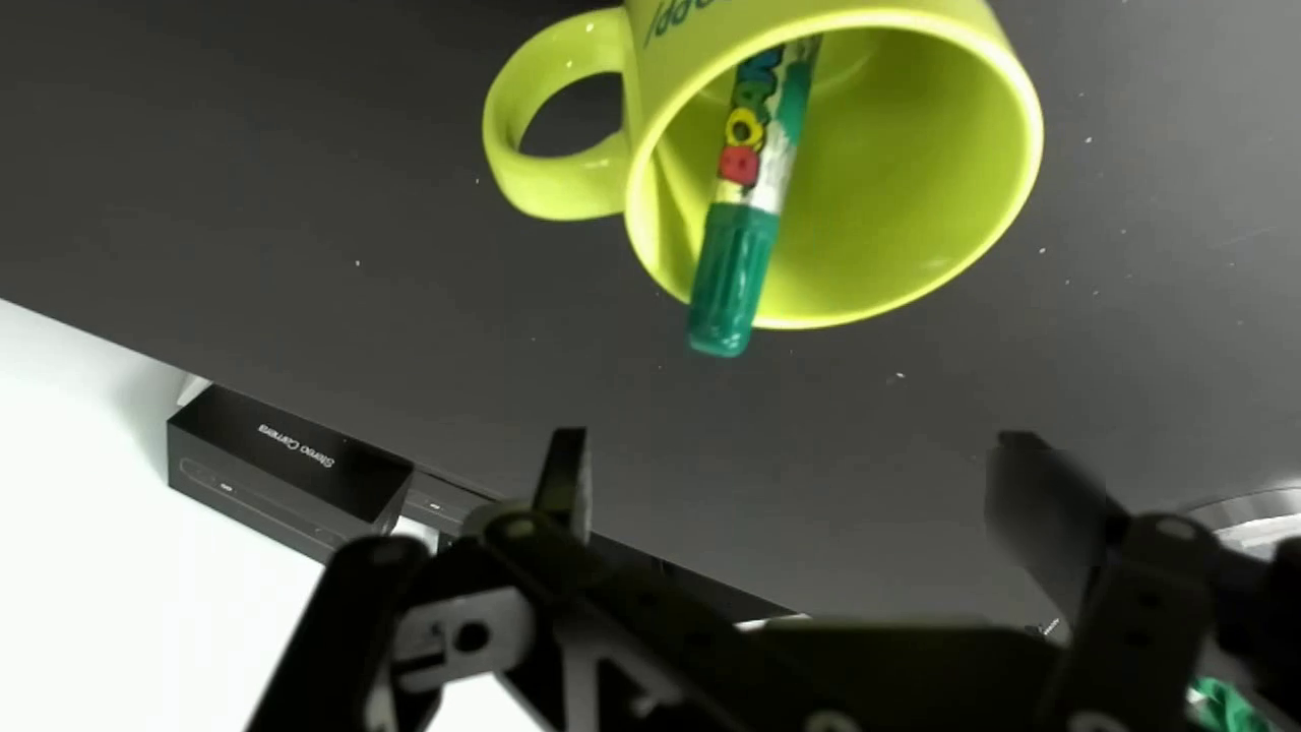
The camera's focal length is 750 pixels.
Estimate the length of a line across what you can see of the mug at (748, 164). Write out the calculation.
Actual size ≈ 12.0 cm
Endpoints: (490, 164), (1039, 164)
Size in the image = 1039 - 490 = 549 px
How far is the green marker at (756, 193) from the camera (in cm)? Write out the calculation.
Actual size ≈ 1.5 cm
Endpoints: (717, 185), (783, 199)
Size in the image = √((783 - 717)² + (199 - 185)²) = 67 px
Distance = focal length · actual size / size in the image = 750 · 1.5 / 67 = 16.8 cm
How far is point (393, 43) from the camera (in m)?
0.23
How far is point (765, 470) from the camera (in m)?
0.46
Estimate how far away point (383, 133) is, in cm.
25.3
